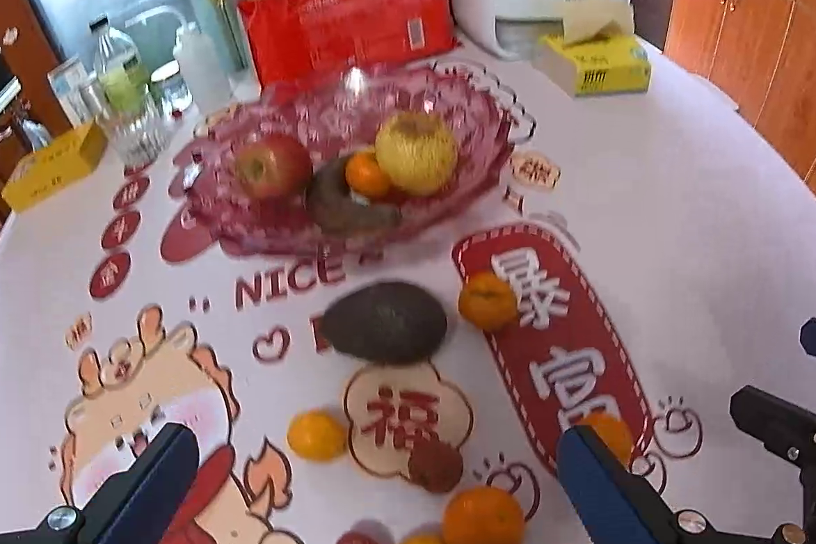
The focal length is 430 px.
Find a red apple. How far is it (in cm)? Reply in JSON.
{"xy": [272, 166], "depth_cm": 31.8}
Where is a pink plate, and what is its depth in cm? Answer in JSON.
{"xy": [338, 119], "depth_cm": 41.7}
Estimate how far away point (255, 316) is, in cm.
32.2
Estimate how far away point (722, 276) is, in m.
0.281
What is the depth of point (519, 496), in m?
0.225
